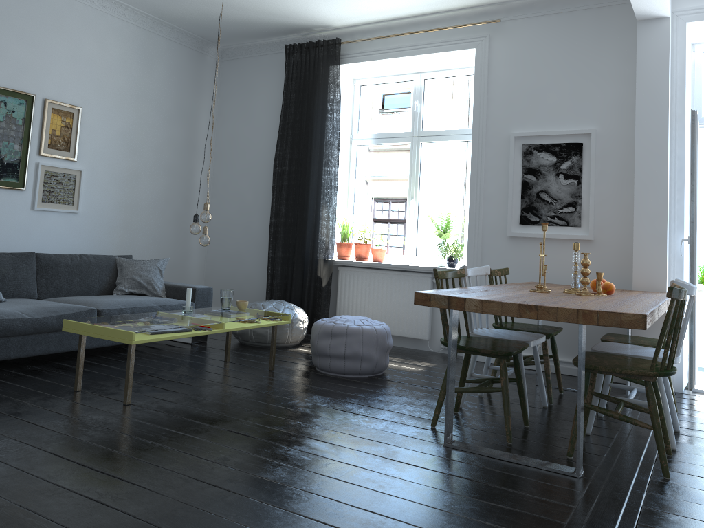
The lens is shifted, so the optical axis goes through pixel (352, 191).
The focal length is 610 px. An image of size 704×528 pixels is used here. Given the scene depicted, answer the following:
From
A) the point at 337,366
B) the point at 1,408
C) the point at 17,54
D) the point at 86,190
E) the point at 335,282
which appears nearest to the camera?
the point at 1,408

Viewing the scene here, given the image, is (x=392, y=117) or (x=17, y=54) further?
(x=392, y=117)

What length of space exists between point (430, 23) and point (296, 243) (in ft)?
8.21

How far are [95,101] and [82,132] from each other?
33cm

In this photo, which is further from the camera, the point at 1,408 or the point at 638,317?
the point at 1,408

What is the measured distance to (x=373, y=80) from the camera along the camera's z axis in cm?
656

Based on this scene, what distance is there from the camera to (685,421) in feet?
11.7

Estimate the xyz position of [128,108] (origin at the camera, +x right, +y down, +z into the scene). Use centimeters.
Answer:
(-221, -83, 599)

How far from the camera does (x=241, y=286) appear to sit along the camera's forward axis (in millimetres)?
6590

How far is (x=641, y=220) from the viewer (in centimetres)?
447

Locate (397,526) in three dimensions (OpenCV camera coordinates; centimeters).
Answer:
(15, 112, 202)

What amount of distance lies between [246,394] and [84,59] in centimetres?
361

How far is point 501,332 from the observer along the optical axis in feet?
12.3

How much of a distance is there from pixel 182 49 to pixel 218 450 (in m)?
4.94

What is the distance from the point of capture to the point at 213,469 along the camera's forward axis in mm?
2414

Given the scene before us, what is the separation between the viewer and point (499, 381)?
333 cm

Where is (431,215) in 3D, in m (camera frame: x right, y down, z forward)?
(0.80, 0.24, 6.06)

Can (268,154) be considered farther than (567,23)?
Yes

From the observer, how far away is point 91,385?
3.61 m

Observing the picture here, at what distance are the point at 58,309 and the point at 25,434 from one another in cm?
159

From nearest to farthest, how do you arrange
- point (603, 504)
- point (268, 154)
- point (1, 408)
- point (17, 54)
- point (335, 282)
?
point (603, 504) < point (1, 408) < point (17, 54) < point (335, 282) < point (268, 154)

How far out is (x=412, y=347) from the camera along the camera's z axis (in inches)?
221

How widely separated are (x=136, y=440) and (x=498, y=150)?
12.2ft
